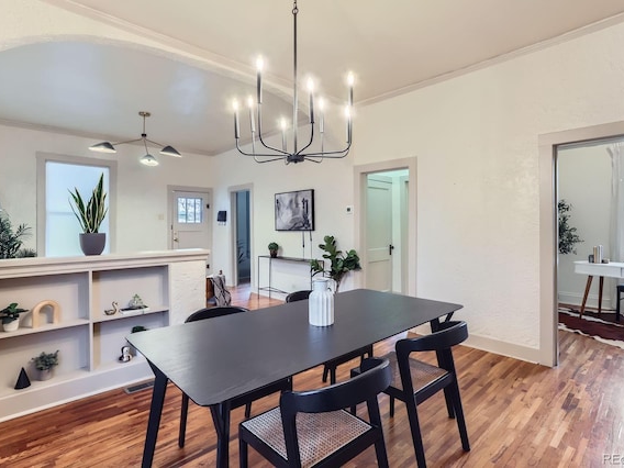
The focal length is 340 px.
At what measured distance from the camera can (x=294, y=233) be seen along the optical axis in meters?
5.47

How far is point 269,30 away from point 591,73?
2599 millimetres

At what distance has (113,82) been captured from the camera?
3730mm

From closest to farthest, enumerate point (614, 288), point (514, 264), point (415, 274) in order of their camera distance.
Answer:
1. point (514, 264)
2. point (415, 274)
3. point (614, 288)

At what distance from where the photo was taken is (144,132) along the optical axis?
18.2 feet

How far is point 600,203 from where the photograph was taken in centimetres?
471

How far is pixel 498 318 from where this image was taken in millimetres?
3205

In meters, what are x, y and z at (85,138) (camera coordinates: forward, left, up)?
(5.76, 3.77, 1.58)

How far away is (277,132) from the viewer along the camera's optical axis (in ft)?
18.3

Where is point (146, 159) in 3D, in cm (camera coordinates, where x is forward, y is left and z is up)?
(489, 235, 106)

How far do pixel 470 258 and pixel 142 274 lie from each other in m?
3.07

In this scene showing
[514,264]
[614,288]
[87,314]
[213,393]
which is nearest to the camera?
[213,393]

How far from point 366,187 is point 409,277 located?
1324 millimetres

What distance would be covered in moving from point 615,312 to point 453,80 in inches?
152

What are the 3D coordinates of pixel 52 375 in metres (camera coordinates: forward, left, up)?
(2.46, 1.84, -1.00)

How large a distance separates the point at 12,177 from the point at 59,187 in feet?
2.02

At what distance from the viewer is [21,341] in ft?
7.83

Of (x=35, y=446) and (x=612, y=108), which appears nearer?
(x=35, y=446)

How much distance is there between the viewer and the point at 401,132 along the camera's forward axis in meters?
3.89

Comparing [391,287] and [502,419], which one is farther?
[391,287]

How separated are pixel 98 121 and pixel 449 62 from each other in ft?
15.9

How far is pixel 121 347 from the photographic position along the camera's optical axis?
278cm
